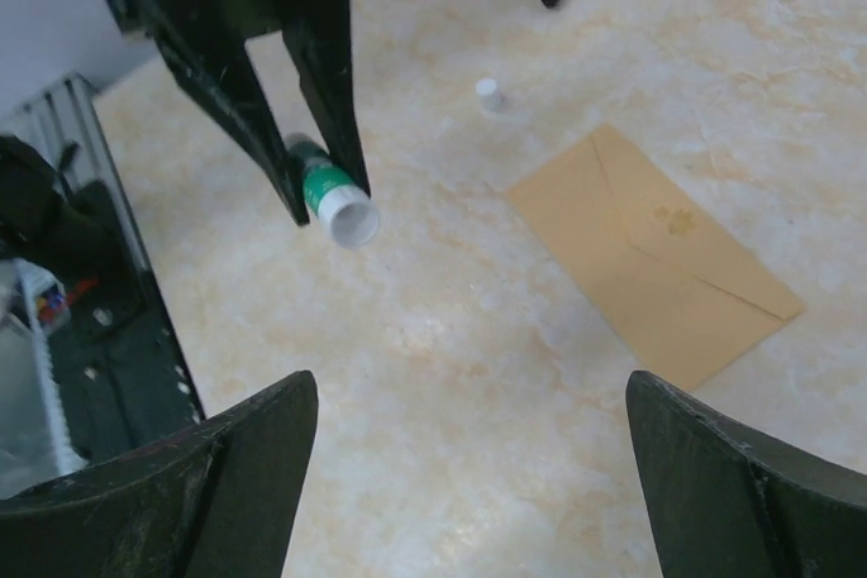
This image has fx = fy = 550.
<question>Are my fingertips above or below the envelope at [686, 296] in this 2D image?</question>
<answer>In the 2D image, the fingertips are below the envelope at [686, 296].</answer>
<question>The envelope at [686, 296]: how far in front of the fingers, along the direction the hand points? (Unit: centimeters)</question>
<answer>17.9 cm.</answer>
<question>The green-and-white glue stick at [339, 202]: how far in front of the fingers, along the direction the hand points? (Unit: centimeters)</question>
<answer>6.9 cm.</answer>
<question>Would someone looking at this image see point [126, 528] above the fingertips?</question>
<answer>No.</answer>
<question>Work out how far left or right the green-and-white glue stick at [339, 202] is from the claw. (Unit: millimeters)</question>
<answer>That's 47 mm to the left.</answer>
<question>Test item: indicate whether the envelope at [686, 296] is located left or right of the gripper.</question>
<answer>Should be right.</answer>
